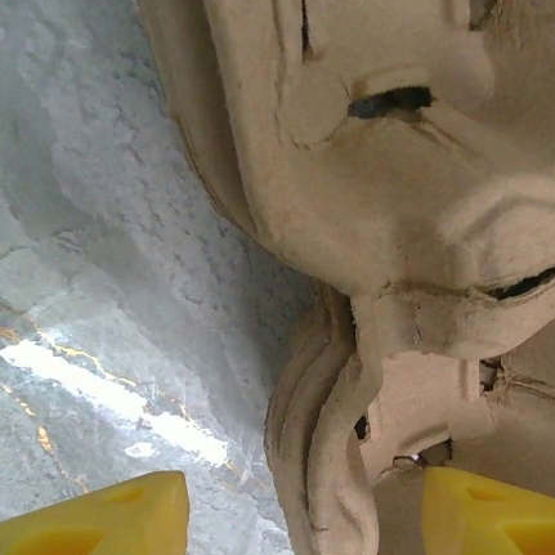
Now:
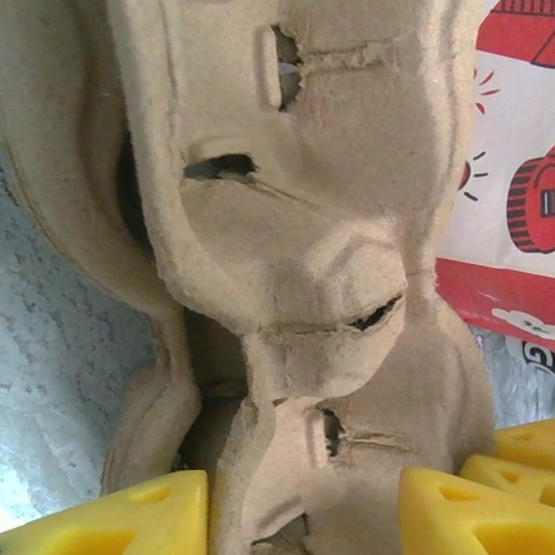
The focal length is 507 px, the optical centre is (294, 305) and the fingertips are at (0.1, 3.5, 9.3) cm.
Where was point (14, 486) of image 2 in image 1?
[198, 391]
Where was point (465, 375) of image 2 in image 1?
out of view
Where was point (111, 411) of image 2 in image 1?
[283, 337]
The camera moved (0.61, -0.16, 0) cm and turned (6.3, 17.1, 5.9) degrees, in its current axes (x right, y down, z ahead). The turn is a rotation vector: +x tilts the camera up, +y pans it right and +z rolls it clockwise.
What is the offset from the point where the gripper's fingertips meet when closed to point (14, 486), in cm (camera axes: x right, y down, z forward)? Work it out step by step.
In image 1: (198, 391)
Lens distortion: small
Corrected for the turn = (198, 391) rotated by (-6.3, -17.1, -5.9) degrees = (36, 482)
Shift in x = 36 - 14 = 22 px
Pixels from centre = 36 - 294 = -258 px
Depth = (focal length * move right - pixels from centre * move ahead) / shift = (507 * 0.61 - (-258) * 0) / 22 = (309.27 - 0) / 22 = 309.27 / 22 = 14.1 cm
Right of the camera = (x - centre x) * depth / focal length = (14 - 294) * 14.1 / 507 = -7.8 cm
Down from the camera = (y - centre y) * depth / focal length = (486 - 305) * 14.1 / 507 = 5.0 cm
Offset = (right, down, depth) - fingertips = (-7.8, 5.0, 14.1) - (0.1, 3.5, 9.3) = (-7.9, 1.5, 4.8) cm
Would the fingertips close on that exact spot? no
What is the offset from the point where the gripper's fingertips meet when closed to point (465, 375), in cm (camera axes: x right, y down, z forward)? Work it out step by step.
In image 1: out of view, so can't triangulate
Depth by eye: about 14.0 cm
Right of the camera = (x - centre x) * depth / focal length = (465 - 294) * 14.0 / 507 = 4.7 cm
Down from the camera = (y - centre y) * depth / focal length = (375 - 305) * 14.0 / 507 = 1.9 cm
Offset = (right, down, depth) - fingertips = (4.7, 1.9, 14.0) - (0.1, 3.5, 9.3) = (4.6, -1.6, 4.7) cm
Would the fingertips close on that exact spot? no
